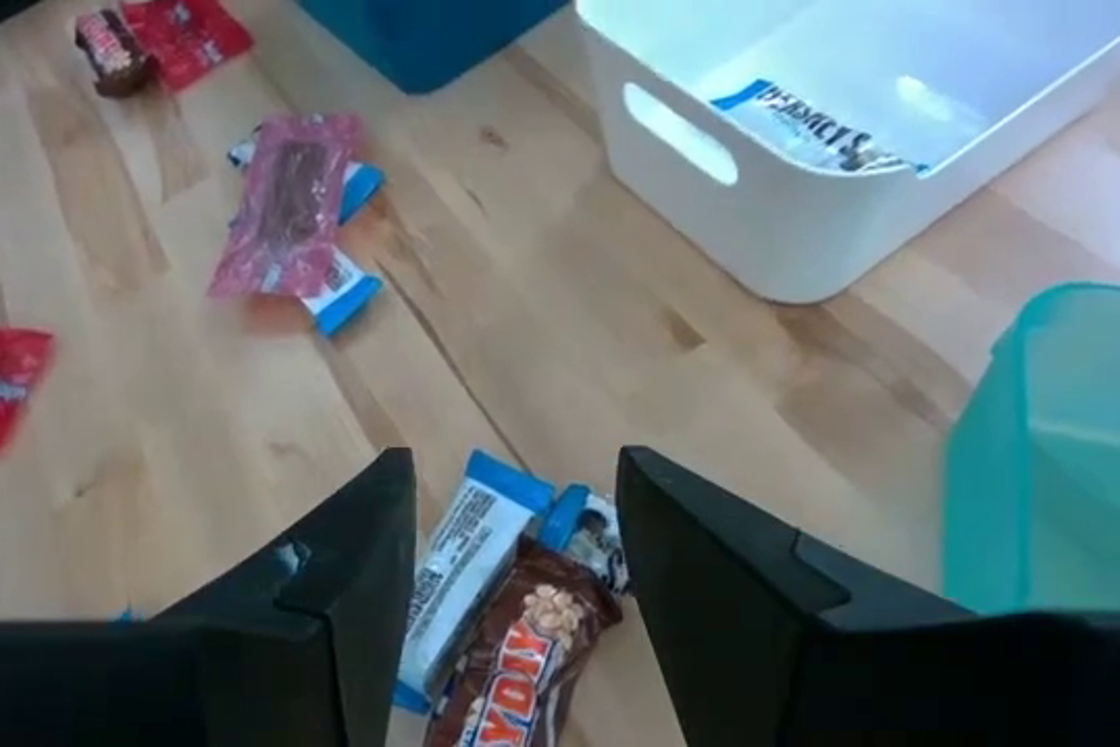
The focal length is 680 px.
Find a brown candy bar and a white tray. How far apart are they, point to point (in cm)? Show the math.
Brown candy bar: at (552, 608), depth ≈ 20.8 cm
White tray: at (794, 223), depth ≈ 22.4 cm
Offset in the image plane ≈ 14.7 cm
Depth offset = 22.4 - 20.8 = 1.6 cm
Distance = sqrt(offset in the image plane^2 + depth offset^2) = sqrt(14.7^2 + 1.6^2) = 14.8 cm
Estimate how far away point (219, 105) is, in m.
0.399
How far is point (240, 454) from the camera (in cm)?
28.1
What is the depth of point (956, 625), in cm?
4.6
